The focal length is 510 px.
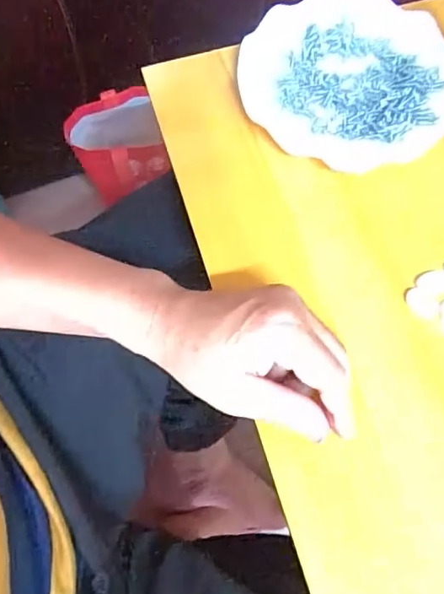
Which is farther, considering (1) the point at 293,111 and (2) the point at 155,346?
(1) the point at 293,111

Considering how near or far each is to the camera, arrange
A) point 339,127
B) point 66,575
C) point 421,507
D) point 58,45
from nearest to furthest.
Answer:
point 421,507, point 66,575, point 339,127, point 58,45

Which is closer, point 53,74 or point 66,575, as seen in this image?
point 66,575

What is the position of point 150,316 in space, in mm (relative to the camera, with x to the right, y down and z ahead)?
(-44, 12, 310)

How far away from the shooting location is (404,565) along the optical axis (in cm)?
31.8

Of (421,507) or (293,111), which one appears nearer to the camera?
(421,507)

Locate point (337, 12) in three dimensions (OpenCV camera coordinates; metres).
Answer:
(0.104, -0.255, 0.440)

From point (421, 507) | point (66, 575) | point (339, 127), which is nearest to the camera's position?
point (421, 507)

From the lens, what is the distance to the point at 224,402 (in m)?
0.30

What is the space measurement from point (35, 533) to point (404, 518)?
24.7cm

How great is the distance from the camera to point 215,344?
29.0 centimetres

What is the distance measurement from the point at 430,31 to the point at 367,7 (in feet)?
0.19

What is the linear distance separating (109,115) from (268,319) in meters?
0.62

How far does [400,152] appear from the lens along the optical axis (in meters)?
0.39

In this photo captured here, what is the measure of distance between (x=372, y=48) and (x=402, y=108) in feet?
0.26

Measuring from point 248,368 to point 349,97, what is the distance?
0.26 m

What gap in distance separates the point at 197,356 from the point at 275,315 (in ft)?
0.17

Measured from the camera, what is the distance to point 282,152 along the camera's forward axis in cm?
41.3

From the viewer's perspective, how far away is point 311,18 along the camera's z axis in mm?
440

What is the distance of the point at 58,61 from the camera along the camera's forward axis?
0.77 m

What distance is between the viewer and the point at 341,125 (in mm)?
412

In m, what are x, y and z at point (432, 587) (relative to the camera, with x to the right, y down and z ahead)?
(0.124, 0.170, 0.311)

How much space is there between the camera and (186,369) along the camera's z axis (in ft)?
0.99
